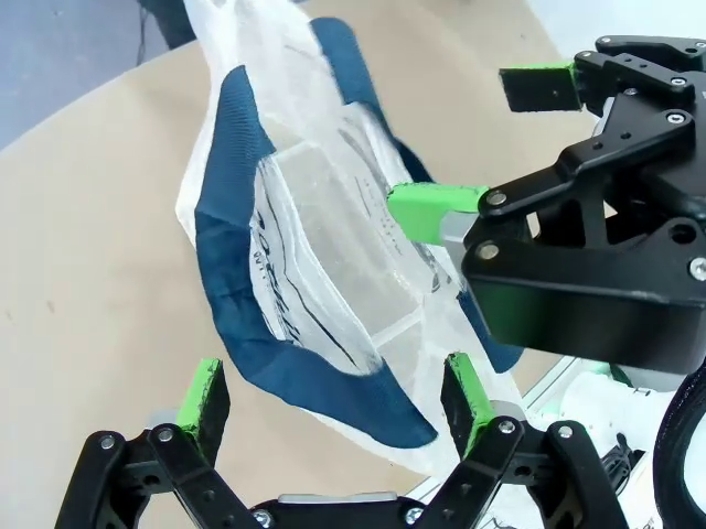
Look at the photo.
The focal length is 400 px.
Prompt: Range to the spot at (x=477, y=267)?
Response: 0.084 metres, roughly.

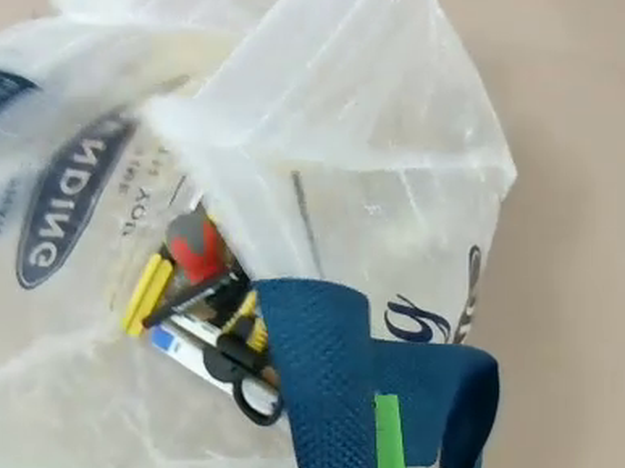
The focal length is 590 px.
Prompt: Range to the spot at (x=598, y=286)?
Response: 0.350 metres, roughly.

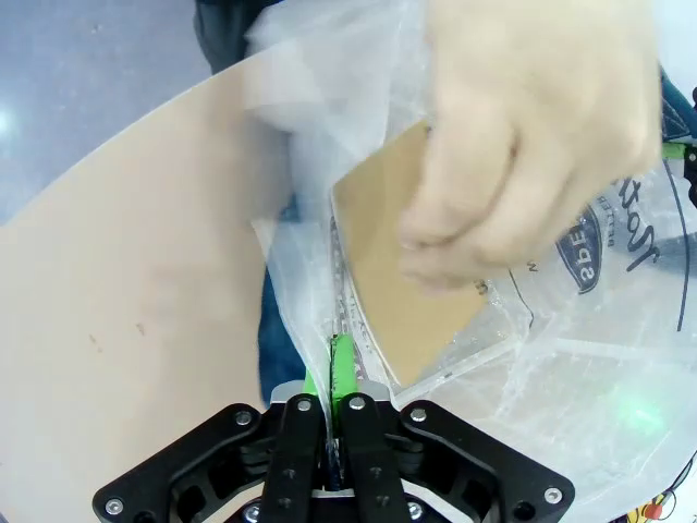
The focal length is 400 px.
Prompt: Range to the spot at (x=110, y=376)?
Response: 0.344 metres, roughly.

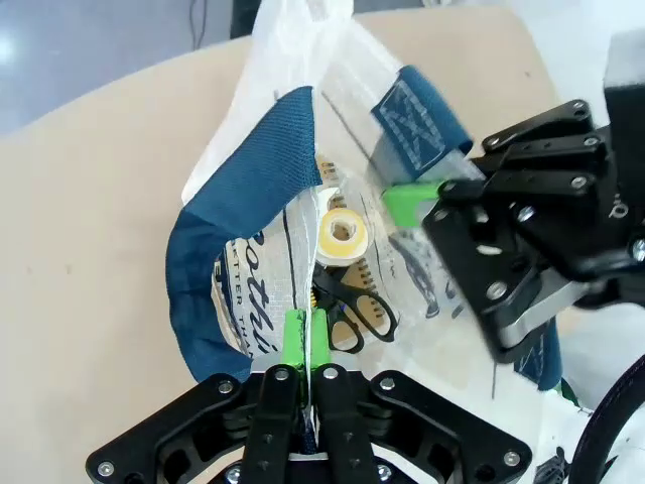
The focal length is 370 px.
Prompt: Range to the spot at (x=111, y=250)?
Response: 0.363 metres, roughly.

